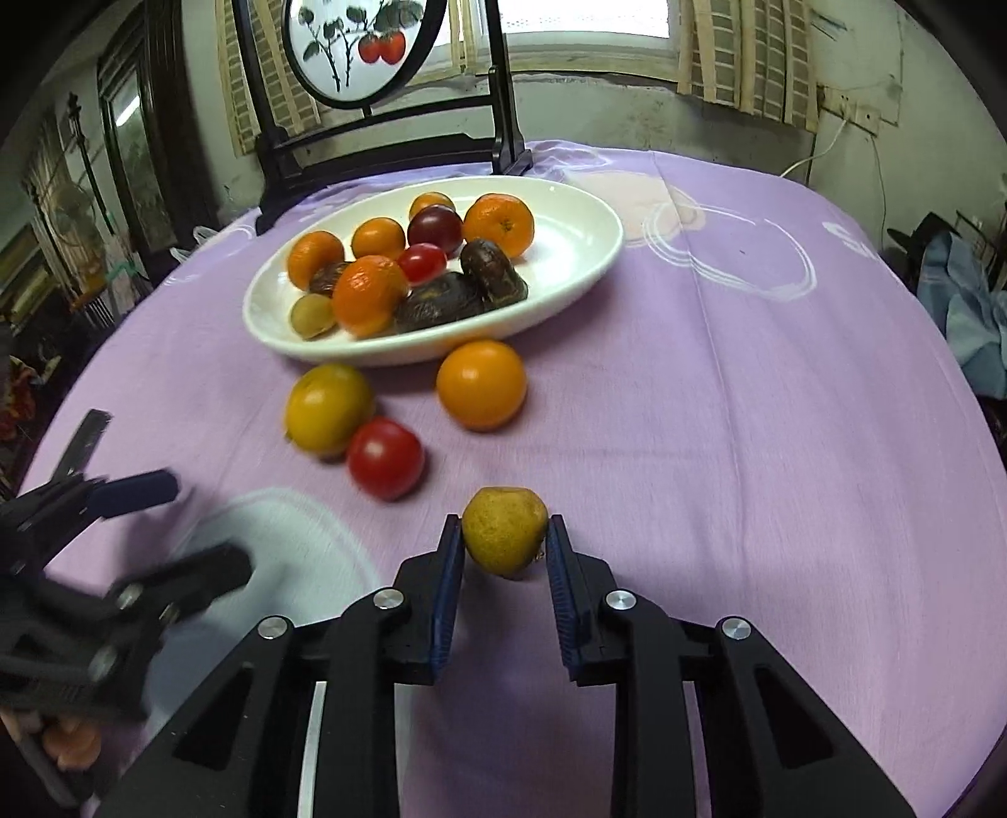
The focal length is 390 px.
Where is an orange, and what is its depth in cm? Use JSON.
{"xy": [482, 384], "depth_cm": 14.8}
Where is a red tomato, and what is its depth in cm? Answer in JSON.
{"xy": [386, 458], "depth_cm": 13.5}
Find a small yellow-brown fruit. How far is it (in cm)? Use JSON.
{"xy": [504, 530], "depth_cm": 10.7}
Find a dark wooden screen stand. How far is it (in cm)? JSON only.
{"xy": [382, 156], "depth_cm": 38.1}
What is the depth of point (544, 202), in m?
0.275
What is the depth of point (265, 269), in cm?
23.2
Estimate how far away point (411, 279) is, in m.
0.212
